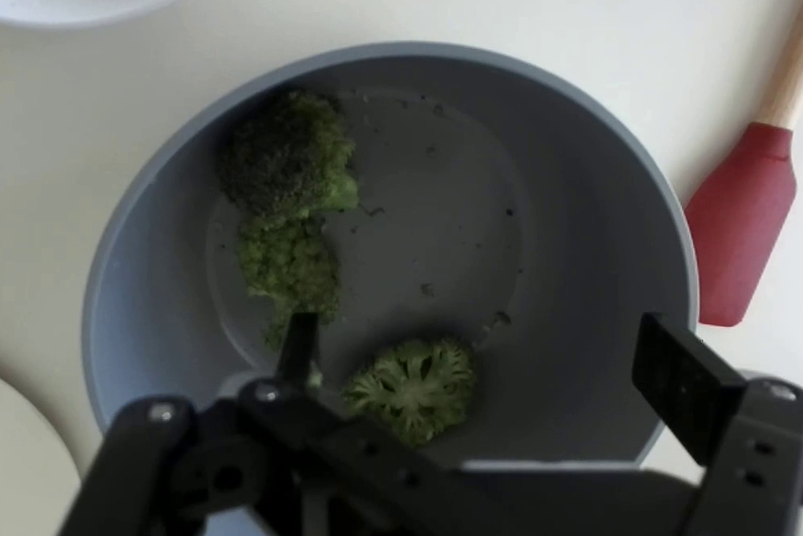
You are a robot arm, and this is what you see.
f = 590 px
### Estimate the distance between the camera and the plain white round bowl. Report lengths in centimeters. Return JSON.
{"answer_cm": 21.5}

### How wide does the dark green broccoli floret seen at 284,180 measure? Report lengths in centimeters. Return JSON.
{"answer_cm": 5.6}

